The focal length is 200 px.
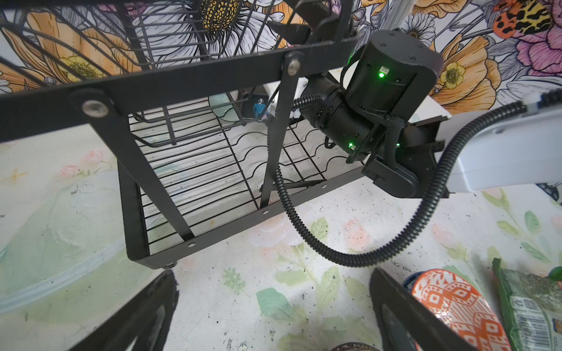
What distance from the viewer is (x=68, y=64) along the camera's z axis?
1.190 ft

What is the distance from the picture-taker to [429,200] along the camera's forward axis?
0.148 metres

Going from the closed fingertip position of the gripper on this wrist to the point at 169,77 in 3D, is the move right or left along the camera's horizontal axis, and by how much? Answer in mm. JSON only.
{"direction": "left", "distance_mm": 47}

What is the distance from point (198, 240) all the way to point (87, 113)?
18.3 cm

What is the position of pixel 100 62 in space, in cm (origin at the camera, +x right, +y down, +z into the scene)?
(-33.7, -19.4, 38.2)

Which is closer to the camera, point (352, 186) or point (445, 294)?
point (445, 294)

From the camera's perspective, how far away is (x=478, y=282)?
1.002 ft

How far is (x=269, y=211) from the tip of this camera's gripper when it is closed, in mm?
175

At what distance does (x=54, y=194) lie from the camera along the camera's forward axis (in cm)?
29.3

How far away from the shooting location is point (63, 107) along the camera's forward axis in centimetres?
7.7

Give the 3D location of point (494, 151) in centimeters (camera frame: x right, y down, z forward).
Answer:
(18.0, -1.3, 16.0)

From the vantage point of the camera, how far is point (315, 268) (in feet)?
0.940

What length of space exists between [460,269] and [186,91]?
1.452 feet

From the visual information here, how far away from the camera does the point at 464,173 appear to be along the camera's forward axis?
0.584 feet

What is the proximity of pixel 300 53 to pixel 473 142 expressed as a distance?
168mm

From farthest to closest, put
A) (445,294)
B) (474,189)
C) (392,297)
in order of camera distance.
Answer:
(445,294) > (474,189) > (392,297)

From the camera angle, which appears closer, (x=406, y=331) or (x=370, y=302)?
(x=406, y=331)

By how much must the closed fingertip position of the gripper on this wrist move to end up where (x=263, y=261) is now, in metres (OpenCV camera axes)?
(-0.014, 0.073, 0.188)

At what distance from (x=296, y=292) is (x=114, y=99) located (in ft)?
0.912

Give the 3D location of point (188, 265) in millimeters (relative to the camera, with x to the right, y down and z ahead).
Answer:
(-116, 122, 268)

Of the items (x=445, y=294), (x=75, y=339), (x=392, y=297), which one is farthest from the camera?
(x=445, y=294)

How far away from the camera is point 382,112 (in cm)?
20.2

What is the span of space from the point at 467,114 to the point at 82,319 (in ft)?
1.498

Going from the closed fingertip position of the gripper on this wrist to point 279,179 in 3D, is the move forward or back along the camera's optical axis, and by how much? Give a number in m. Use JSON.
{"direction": "forward", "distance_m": 0.107}

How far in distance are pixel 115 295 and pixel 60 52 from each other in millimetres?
400

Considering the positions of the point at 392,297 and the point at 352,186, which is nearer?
the point at 392,297

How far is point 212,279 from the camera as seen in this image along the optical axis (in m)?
0.263
